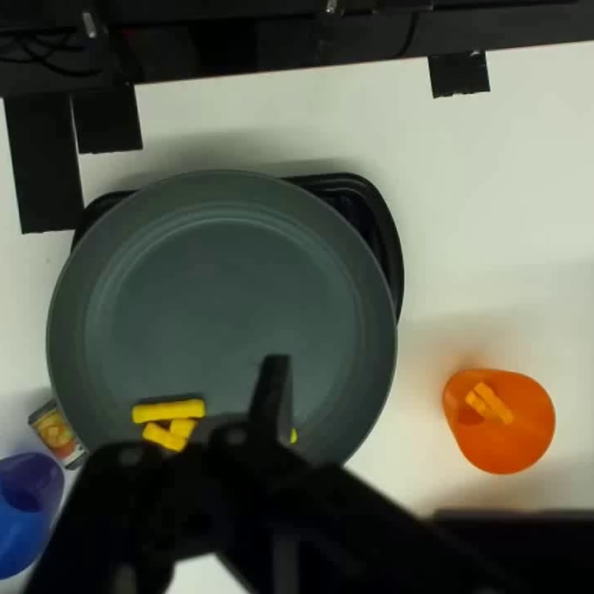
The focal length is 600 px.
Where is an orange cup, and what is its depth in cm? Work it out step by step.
Pixel: (496, 401)
Opposite edges: (447, 421), (554, 421)
Span in the image = 554 − 447 = 107 px
True span ≈ 7.7 cm
Depth = focal length × true span ÷ span in the image = 600 × 7.7 ÷ 107 = 43.2 cm
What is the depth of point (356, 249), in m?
0.455
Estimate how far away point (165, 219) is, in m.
0.456
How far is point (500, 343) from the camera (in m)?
0.524
